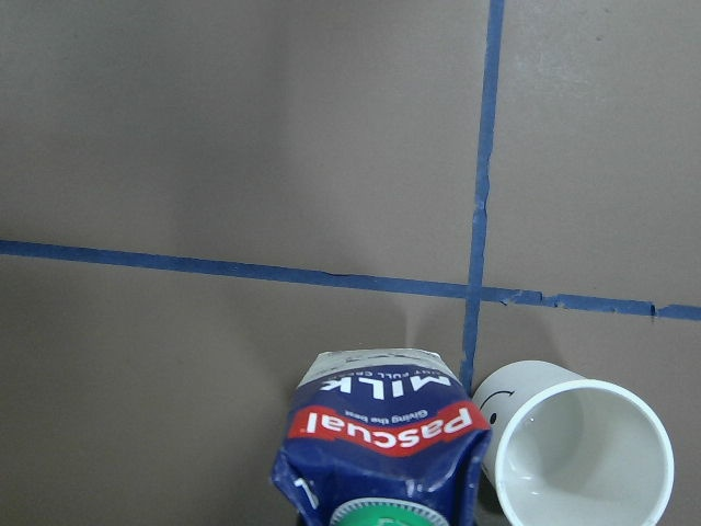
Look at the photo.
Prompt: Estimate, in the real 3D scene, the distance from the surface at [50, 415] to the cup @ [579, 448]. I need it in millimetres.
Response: roughly 362 millimetres

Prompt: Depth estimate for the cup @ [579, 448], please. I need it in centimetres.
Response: Somewhere near 34.2 centimetres.

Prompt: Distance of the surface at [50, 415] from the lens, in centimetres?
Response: I'd estimate 35.2 centimetres.

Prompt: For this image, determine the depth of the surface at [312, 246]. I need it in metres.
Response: It's 0.355 metres away.

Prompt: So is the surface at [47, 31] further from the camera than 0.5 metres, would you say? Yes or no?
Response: No.

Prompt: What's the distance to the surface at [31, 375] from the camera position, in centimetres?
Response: Depth: 35.2 centimetres.

